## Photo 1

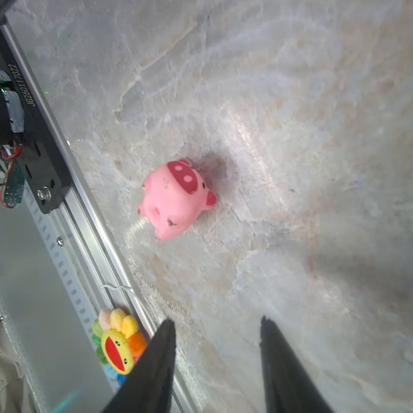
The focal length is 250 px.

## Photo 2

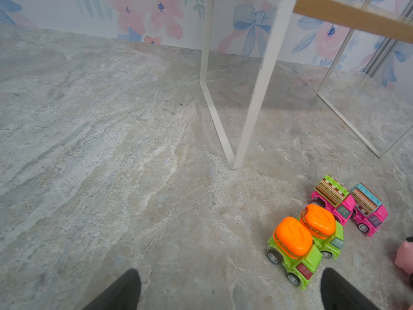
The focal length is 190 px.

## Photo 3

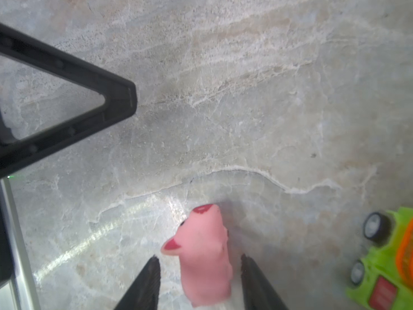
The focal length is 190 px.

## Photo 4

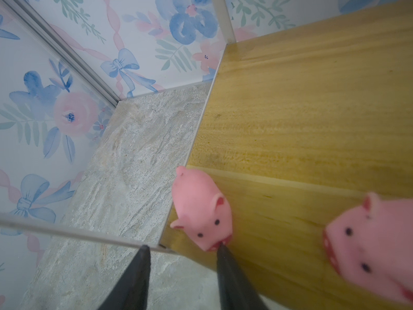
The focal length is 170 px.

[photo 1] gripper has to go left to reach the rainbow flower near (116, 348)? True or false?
true
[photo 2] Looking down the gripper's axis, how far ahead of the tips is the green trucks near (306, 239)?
Measured along the approach axis, the fingertips are short of the green trucks near (306, 239) by 5.3 cm.
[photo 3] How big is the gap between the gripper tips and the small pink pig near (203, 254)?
Distance from the fingertips to the small pink pig near (203, 254): 1.1 cm.
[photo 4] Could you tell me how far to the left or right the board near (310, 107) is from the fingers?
The lateral shift required before the jaws line up with the board near (310, 107) is 8.7 cm right.
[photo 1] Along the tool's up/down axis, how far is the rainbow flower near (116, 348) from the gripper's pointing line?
To bring the jaws onto the rainbow flower near (116, 348) vertically in the wrist view, the gripper should travel 12.3 cm down.
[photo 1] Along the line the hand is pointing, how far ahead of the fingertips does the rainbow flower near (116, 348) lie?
The forward distance from the fingertips along the tool axis to the rainbow flower near (116, 348) is 7.4 cm.
